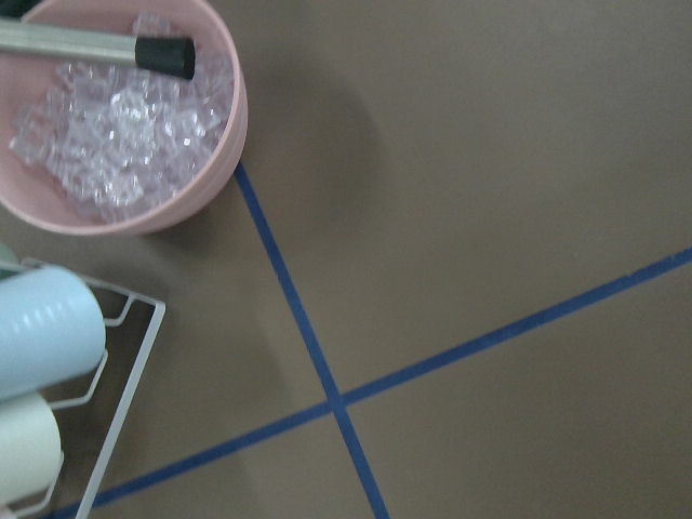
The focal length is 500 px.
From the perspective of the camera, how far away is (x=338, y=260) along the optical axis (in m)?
0.376

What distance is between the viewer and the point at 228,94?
328mm

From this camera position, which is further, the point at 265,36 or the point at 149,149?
the point at 265,36

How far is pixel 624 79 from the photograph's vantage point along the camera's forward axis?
0.365 m

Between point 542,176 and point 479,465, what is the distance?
213mm

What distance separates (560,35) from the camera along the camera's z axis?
372 millimetres

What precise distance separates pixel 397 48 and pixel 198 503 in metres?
0.375

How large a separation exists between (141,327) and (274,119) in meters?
0.189

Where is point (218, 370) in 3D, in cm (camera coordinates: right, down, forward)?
(-9.6, 8.1, 38.0)

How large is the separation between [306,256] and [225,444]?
0.153 meters

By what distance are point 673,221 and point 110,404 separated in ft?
1.431

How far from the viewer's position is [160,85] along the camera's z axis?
1.131 ft

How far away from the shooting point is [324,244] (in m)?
0.378

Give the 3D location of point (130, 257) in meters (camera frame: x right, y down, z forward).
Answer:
(-0.168, -0.004, 0.392)

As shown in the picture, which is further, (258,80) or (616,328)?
(258,80)

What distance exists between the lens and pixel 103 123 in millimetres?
351

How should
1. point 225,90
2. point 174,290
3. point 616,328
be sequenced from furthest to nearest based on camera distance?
point 174,290 > point 616,328 > point 225,90

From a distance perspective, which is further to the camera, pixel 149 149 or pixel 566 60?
pixel 566 60

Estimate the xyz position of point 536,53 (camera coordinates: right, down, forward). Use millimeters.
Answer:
(141, -155, 372)

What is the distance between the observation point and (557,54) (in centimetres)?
37.1

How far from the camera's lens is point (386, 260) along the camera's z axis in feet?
1.223

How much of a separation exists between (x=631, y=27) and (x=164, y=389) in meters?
0.441

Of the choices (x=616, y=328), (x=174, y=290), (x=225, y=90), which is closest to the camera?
(x=225, y=90)
